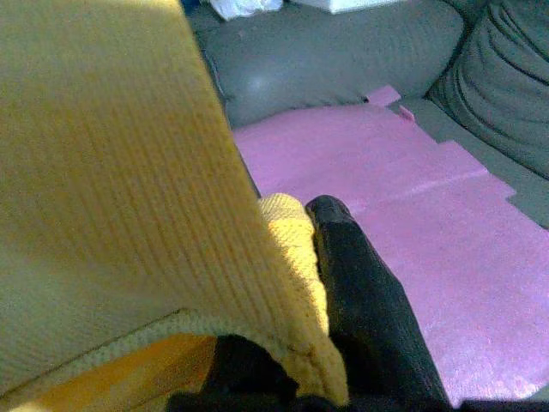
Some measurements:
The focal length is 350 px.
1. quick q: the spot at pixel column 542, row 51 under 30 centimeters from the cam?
No
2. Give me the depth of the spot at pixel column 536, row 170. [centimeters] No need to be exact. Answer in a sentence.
It's 65 centimeters away.
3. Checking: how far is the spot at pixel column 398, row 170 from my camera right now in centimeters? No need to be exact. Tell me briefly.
Depth: 59 centimeters.
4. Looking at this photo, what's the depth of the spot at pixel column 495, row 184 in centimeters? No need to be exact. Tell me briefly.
Depth: 60 centimeters.
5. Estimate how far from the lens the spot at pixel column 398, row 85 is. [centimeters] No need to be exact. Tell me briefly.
Depth: 78 centimeters.
